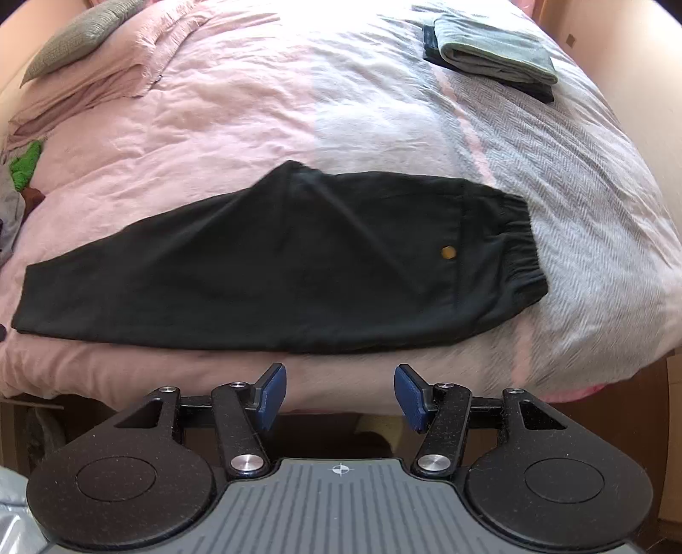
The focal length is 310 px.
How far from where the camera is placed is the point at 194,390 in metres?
0.34

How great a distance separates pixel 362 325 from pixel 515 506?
0.30 metres

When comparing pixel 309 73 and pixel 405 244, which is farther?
pixel 309 73

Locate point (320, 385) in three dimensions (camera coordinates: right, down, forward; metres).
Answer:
(-0.017, 0.107, 0.340)

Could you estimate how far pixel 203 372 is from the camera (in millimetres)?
346

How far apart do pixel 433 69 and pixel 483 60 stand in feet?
0.40

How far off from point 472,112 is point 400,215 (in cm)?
33.4

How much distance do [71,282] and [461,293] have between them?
23.00 inches

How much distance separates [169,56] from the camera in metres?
0.65

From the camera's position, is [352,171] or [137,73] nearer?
[352,171]

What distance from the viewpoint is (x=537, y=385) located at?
0.34 meters

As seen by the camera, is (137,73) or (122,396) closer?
(122,396)

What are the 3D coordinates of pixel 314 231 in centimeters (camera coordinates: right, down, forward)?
(-2.5, -7.1, 37.9)

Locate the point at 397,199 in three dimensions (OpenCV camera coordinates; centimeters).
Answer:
(7.7, -11.0, 37.2)

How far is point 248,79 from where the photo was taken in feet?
1.83

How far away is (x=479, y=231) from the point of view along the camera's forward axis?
1.178ft

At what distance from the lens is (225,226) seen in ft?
1.25

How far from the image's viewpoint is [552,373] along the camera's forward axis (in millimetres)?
332

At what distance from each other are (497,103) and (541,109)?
0.398 ft

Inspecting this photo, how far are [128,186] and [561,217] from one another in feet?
2.45

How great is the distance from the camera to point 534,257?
1.093 feet
